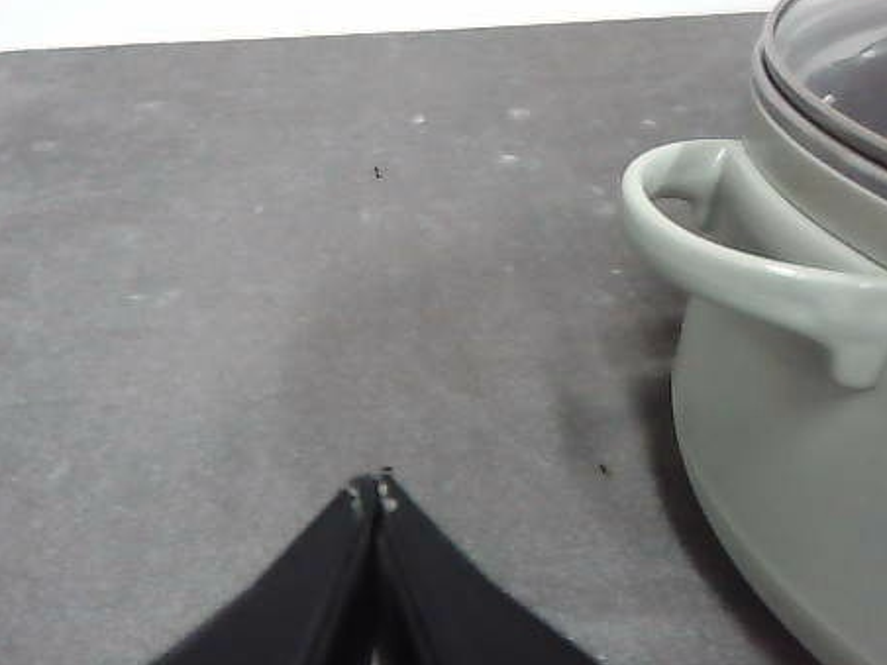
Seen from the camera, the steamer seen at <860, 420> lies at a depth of 183mm.
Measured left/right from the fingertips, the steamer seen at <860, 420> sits 100mm right.
